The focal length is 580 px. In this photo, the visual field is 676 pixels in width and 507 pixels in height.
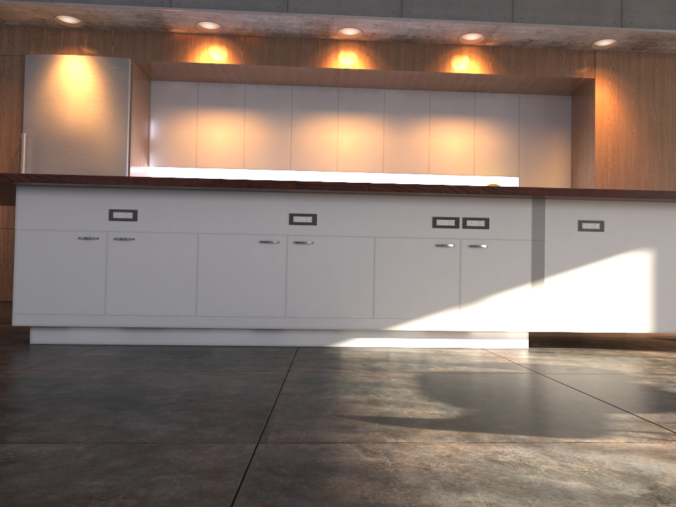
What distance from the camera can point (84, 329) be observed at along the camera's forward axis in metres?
3.41

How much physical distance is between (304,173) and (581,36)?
9.99 ft

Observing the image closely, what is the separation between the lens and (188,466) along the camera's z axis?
1225 millimetres

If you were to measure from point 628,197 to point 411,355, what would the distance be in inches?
63.3

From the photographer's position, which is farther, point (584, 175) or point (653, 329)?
point (584, 175)

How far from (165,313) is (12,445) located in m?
2.06

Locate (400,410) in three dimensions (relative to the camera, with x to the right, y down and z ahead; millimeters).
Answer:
(115, 442, 1785)

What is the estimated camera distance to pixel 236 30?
5.46 meters

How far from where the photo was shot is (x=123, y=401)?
6.08 feet

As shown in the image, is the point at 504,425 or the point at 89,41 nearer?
the point at 504,425

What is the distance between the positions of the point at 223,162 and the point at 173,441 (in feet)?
16.4

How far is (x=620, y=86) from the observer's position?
5776 millimetres

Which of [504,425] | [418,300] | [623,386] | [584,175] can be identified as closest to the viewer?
[504,425]

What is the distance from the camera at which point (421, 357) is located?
306 centimetres

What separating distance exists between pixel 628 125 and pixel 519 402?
4.74 m

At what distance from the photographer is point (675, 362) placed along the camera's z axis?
119 inches

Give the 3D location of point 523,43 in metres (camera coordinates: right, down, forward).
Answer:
(1.55, -2.15, 5.65)

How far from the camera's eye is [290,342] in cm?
349

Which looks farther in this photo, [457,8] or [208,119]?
[208,119]

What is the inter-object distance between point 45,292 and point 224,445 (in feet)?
8.14

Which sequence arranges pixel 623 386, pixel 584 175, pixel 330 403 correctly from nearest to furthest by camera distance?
pixel 330 403, pixel 623 386, pixel 584 175

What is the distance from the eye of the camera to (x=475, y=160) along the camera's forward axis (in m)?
6.23

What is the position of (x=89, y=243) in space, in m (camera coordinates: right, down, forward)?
(-1.58, -0.13, 3.37)
